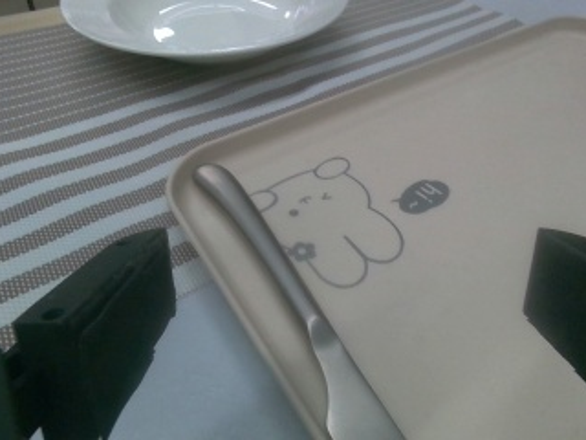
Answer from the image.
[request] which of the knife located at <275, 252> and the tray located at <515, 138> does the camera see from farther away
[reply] the tray
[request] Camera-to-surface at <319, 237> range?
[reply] 18.7 cm
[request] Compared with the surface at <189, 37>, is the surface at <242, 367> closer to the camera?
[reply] yep
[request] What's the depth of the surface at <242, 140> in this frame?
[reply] 22.0 cm
